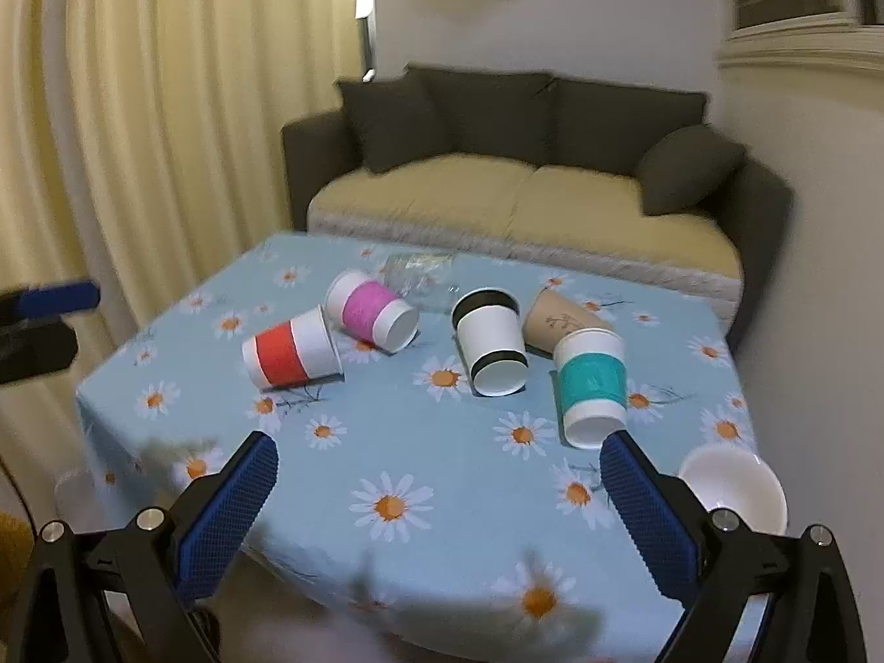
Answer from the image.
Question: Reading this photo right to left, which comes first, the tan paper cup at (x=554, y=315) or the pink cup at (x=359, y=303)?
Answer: the tan paper cup

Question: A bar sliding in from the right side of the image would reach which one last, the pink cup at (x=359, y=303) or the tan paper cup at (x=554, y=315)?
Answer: the pink cup

